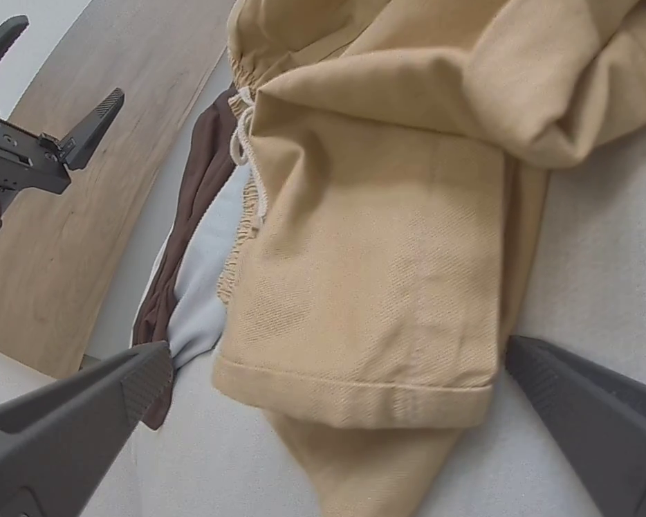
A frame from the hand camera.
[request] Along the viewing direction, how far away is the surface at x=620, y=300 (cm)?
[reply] 7.0 centimeters.
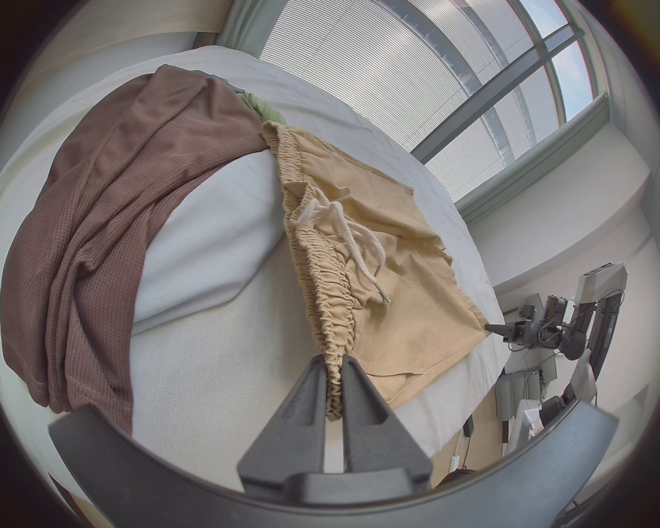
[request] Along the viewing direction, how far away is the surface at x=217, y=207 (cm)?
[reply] 13.1 centimeters.
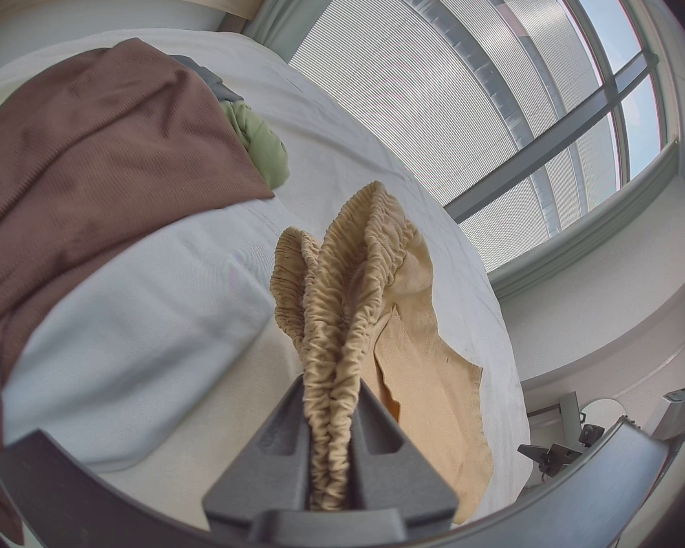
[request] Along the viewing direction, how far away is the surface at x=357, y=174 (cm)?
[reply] 42.7 centimeters.
